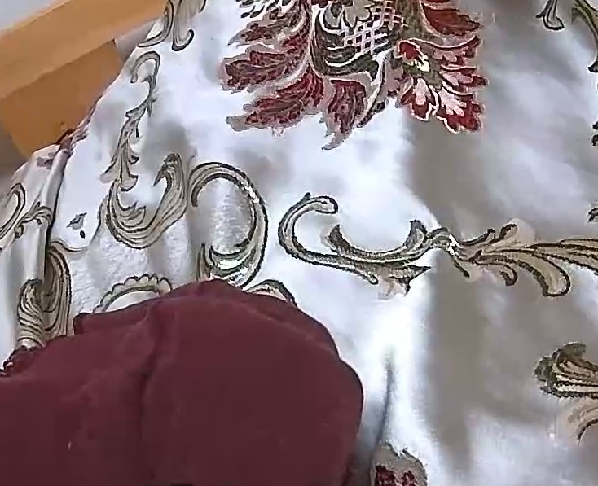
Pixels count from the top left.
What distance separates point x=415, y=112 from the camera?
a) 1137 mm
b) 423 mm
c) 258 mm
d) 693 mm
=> c
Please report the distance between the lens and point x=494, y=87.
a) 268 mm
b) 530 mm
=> a
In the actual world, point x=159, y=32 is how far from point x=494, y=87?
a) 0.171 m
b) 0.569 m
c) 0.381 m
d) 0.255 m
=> d
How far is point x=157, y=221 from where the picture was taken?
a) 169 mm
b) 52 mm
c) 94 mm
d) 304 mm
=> d
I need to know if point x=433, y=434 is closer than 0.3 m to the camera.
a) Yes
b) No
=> a
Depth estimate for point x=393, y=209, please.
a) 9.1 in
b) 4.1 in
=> a
